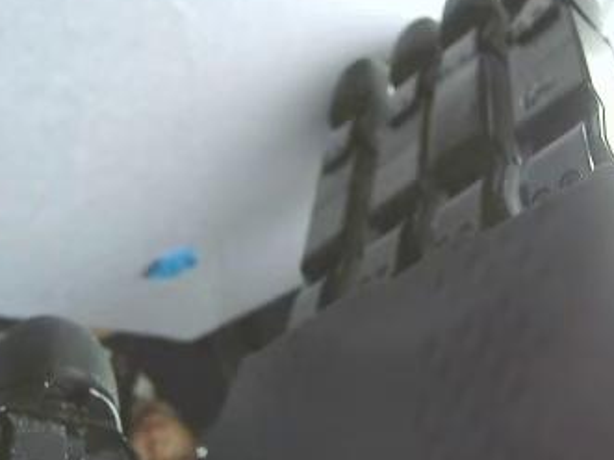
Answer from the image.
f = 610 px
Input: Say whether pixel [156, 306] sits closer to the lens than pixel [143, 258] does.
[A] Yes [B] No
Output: [B] No
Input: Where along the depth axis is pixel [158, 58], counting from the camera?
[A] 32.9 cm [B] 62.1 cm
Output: [A] 32.9 cm
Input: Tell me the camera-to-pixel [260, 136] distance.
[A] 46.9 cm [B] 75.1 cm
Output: [A] 46.9 cm
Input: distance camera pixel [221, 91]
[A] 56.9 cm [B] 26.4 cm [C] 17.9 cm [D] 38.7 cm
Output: [D] 38.7 cm
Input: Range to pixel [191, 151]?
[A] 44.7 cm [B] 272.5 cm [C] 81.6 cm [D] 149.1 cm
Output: [A] 44.7 cm
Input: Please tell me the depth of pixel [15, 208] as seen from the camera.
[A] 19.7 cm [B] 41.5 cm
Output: [B] 41.5 cm
